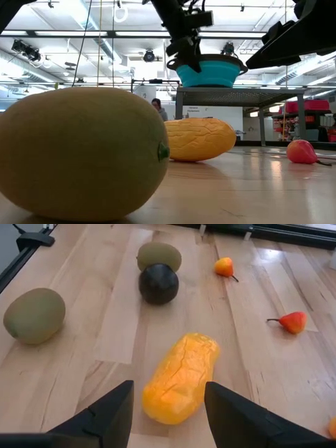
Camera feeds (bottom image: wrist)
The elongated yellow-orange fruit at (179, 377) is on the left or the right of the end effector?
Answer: right
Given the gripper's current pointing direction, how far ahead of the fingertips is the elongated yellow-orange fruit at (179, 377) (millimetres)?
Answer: 80
